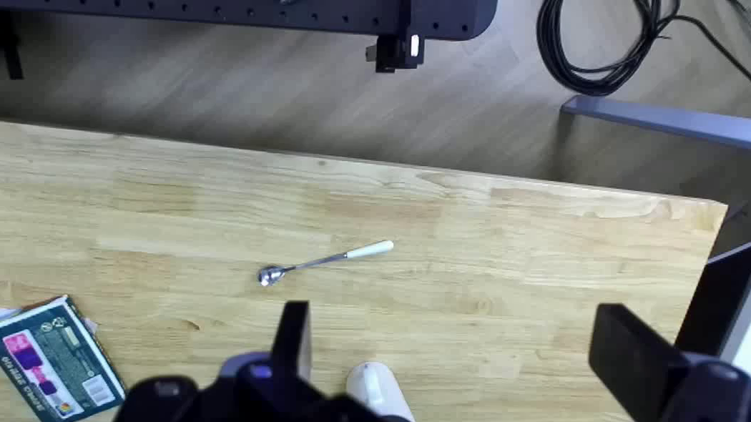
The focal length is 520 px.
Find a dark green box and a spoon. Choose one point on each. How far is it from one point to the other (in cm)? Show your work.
Dark green box: at (54, 362), depth ≈ 65.1 cm
Spoon: at (325, 260), depth ≈ 67.3 cm
Difference across the image ≈ 35.8 cm
Depth difference = 67.3 − 65.1 = 2.2 cm
Total distance = √(difference across the image² + depth difference²) = √(35.8² + 2.2²) = 35.9 cm
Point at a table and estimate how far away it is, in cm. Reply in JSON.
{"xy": [503, 272], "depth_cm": 71.0}
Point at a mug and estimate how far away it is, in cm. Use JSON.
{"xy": [383, 393], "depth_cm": 64.5}
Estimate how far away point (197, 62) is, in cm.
121.7
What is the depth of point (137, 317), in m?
0.671
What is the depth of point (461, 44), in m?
1.284
